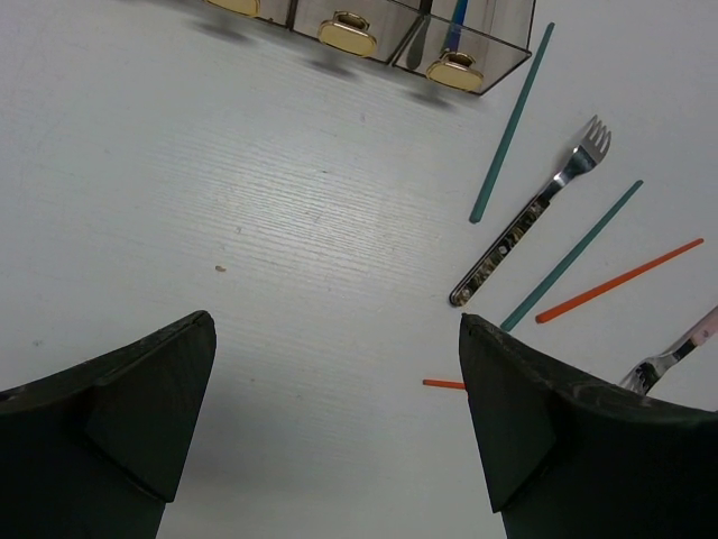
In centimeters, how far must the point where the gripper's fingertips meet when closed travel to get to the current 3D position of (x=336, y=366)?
17.6

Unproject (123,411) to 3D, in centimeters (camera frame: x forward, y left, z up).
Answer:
(9.2, 4.8, -2.9)

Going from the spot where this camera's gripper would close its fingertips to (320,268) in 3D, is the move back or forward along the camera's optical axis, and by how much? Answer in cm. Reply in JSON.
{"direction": "forward", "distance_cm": 16.9}

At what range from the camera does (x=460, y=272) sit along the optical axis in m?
0.343

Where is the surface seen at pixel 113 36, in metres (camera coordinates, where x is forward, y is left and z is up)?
(0.293, 0.159, 0.160)

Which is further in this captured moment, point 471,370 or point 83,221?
point 83,221

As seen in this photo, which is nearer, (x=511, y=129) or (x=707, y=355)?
(x=511, y=129)

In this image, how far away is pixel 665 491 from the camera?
5.5cm

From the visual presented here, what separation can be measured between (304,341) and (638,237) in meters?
0.306

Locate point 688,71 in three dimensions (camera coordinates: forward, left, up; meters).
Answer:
(0.406, -0.314, 0.188)

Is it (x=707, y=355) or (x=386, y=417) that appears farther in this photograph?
(x=707, y=355)

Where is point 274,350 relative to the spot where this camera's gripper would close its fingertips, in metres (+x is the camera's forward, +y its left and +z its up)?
(0.159, 0.048, -0.037)

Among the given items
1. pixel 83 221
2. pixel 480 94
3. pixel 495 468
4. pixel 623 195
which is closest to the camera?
pixel 495 468

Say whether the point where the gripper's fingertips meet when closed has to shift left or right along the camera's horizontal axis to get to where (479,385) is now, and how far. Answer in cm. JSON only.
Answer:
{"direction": "right", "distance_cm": 4.2}

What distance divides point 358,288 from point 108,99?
0.697ft

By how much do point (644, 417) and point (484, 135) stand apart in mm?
327

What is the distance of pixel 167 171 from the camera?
29.7 centimetres

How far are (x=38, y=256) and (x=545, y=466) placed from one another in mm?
310

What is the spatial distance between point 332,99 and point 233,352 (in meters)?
0.196

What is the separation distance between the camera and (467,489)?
1.105 ft

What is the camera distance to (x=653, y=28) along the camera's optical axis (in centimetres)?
39.8

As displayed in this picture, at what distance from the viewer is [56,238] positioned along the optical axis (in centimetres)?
28.0

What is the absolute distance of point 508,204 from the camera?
0.355 m

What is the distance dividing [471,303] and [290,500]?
196mm

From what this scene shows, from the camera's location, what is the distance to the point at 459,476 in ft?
1.102

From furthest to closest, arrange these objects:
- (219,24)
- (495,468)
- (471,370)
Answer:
(219,24) > (471,370) > (495,468)

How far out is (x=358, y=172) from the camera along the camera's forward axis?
1.075ft
